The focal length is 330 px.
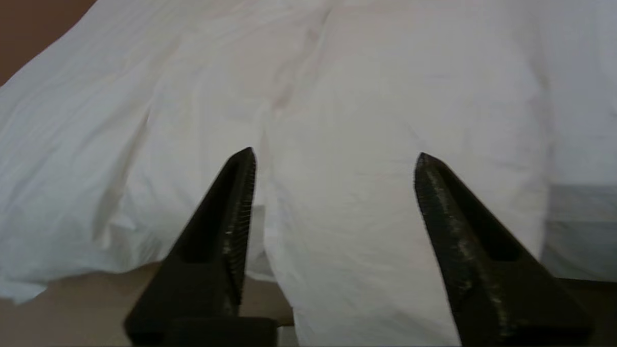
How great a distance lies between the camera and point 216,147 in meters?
0.564

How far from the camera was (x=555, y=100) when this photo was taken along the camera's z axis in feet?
1.341

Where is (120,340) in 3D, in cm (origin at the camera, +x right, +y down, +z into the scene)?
(-63.8, 56.8, 112.3)

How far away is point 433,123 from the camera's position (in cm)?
38.1

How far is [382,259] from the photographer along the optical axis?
0.355 m

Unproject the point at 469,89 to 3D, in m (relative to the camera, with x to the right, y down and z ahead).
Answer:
(0.193, -0.100, 0.394)

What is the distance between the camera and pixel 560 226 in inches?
15.97

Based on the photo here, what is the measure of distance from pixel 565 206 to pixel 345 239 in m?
0.265

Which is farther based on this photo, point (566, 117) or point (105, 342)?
point (105, 342)

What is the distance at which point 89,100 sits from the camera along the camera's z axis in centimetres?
67.6

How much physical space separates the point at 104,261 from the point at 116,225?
0.075 metres

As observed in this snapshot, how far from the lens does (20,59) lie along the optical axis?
1.877 m

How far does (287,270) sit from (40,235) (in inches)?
20.60

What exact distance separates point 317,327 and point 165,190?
37.1 centimetres

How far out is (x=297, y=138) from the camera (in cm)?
42.0

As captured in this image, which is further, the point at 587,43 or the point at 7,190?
the point at 7,190

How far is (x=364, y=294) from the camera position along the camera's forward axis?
0.355 meters

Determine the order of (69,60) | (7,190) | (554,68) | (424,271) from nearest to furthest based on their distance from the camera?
(424,271) < (554,68) < (7,190) < (69,60)

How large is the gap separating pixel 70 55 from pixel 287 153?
0.984 m

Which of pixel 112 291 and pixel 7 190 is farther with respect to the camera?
pixel 112 291

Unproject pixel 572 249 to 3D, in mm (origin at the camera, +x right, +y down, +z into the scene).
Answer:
(350, 100, 431)

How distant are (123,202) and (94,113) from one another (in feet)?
0.690

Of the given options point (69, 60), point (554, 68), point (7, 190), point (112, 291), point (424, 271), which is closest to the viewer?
point (424, 271)
